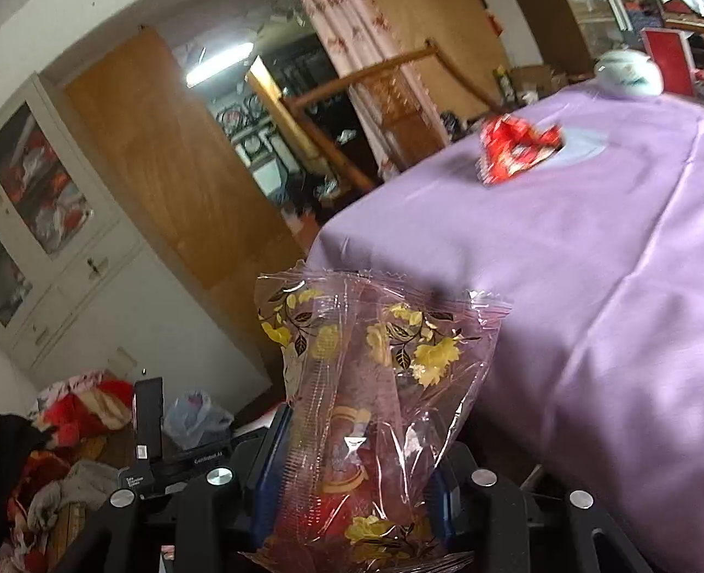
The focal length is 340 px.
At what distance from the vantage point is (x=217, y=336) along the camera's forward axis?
1321mm

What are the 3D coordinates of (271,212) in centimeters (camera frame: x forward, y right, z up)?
(164.9, -40.5, 38.3)

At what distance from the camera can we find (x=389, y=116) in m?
0.873

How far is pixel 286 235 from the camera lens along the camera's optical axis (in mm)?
1715

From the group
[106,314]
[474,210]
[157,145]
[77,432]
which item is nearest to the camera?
[474,210]

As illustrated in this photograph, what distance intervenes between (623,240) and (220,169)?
64.20 inches

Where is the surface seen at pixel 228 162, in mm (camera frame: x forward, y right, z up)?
(1485, -591, 614)

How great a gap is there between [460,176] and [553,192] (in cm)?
11.8

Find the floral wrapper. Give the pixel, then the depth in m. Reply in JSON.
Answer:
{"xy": [367, 394], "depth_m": 0.091}

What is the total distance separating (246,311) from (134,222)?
2.619 ft

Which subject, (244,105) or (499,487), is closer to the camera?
(499,487)

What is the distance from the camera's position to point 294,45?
10.274ft

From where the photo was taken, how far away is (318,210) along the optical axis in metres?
3.623

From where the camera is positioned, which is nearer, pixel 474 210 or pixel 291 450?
pixel 291 450

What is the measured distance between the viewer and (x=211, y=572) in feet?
0.133

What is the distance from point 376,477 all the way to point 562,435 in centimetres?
9.4

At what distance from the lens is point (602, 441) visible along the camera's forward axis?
98 mm

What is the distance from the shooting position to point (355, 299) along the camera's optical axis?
0.108 meters
